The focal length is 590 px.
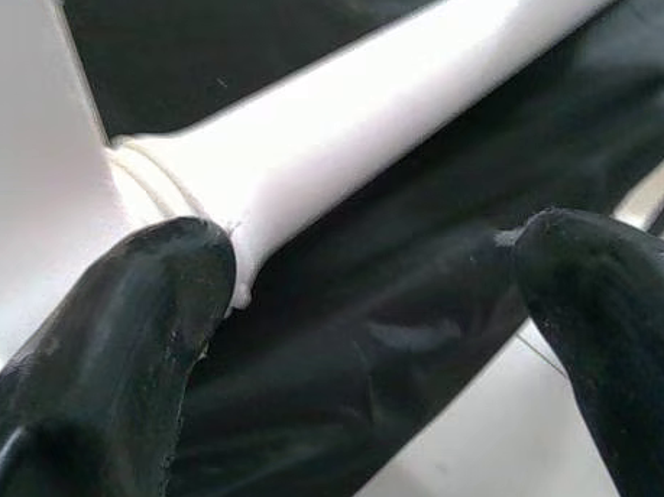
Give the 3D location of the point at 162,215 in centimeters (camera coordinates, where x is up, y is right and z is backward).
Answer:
(0.6, -3.2, -11.0)

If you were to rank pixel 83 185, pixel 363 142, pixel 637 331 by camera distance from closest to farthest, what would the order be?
pixel 637 331, pixel 83 185, pixel 363 142

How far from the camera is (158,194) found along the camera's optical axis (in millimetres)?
111

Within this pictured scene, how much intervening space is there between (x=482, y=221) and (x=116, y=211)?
12.6cm

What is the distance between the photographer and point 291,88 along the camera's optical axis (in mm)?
155

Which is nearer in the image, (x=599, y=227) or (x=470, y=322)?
(x=599, y=227)

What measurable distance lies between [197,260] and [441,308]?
0.341 ft

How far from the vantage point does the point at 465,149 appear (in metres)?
0.21

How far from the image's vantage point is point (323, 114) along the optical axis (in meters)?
0.15

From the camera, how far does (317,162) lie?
15.1 cm

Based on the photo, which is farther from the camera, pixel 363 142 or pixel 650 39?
pixel 650 39

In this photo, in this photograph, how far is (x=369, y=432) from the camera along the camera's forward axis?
15.7 centimetres

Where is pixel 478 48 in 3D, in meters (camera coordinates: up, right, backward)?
(0.066, 0.048, -0.191)

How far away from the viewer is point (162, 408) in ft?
0.24

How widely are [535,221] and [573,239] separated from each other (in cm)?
1.3

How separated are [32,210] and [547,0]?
0.20m

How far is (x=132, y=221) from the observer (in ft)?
0.35

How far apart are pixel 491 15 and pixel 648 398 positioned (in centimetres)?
16.2

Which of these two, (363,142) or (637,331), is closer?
(637,331)

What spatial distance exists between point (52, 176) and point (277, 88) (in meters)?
0.08

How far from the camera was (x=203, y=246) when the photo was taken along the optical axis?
0.290 ft

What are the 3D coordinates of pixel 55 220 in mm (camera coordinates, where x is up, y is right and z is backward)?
(4, -44, -92)

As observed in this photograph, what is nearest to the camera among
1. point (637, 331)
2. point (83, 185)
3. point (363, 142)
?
point (637, 331)
